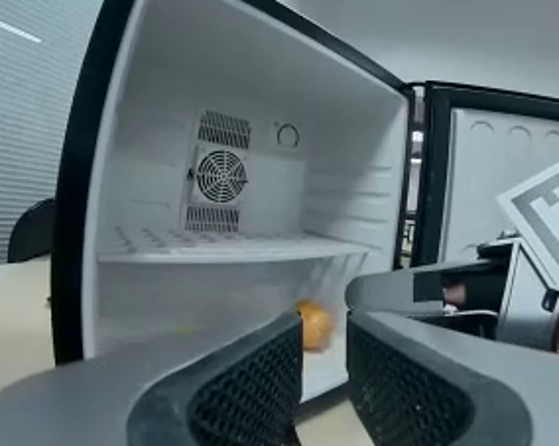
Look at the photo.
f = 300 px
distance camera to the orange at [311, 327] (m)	0.43
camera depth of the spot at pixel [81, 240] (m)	0.19
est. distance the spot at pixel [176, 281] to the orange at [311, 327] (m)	0.21
